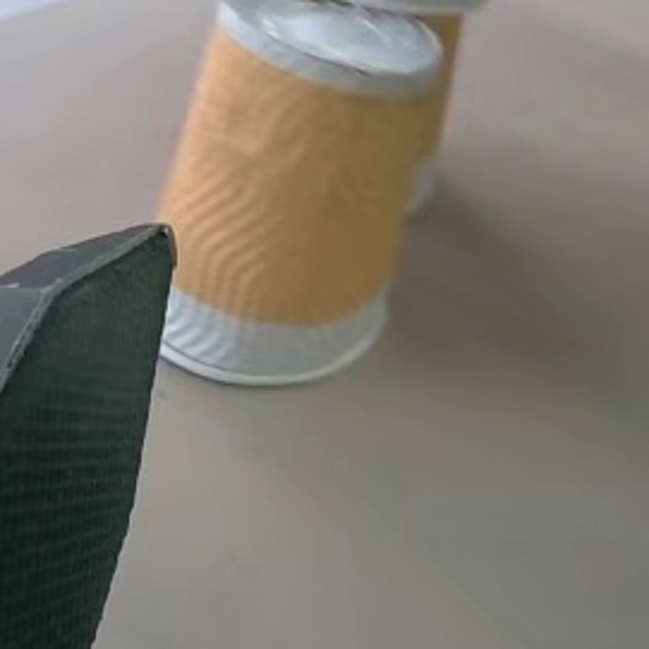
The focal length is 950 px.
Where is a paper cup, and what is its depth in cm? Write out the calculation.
Position in the image: (286, 195)
Endpoints: (245, 384), (331, 3)
Size in the image = √((331 − 245)² + (384 − 3)²) = 391 px
Actual size ≈ 9.5 cm
Depth = focal length × actual size / size in the image = 950 × 9.5 / 391 = 23.1 cm
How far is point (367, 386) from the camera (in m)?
0.240
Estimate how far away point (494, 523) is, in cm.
21.3
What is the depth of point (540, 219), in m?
0.336
